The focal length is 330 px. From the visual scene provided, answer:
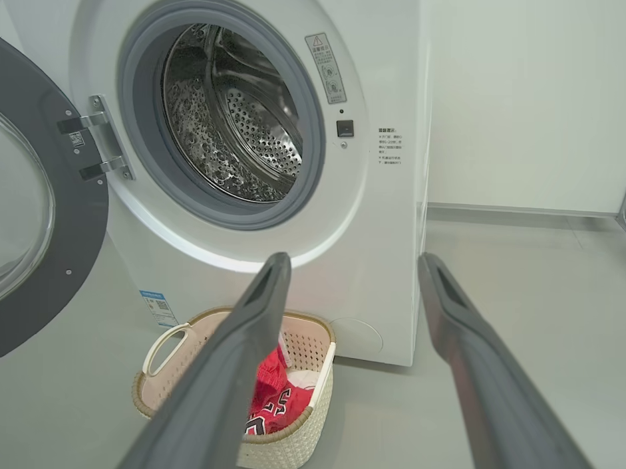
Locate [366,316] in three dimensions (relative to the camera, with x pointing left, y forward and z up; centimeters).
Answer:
(-9.7, 57.1, -14.8)

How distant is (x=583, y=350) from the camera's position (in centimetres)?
61.0

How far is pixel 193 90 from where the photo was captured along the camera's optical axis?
0.817 metres

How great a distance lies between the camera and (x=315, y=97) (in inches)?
17.27

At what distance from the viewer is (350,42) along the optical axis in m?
0.380

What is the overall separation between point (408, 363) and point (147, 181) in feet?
1.918

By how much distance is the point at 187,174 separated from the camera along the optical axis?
0.640 metres

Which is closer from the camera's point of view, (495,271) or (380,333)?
(380,333)

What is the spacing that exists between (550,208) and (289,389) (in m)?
0.991

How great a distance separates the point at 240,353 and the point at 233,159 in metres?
0.871

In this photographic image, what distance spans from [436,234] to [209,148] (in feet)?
2.514

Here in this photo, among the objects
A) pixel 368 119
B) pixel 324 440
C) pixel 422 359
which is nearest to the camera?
pixel 368 119

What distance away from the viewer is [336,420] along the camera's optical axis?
0.565 meters

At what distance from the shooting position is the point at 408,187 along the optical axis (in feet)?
1.419

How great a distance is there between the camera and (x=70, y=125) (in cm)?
52.3

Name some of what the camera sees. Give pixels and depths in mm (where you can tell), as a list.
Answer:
- red clothes (273, 398): 507 mm
- cream basket (165, 353)
- washing machine (375, 273): 518 mm

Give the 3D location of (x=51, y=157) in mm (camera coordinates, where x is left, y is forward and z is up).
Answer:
(375, 497, 110)

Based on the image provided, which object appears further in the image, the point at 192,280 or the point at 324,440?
the point at 192,280
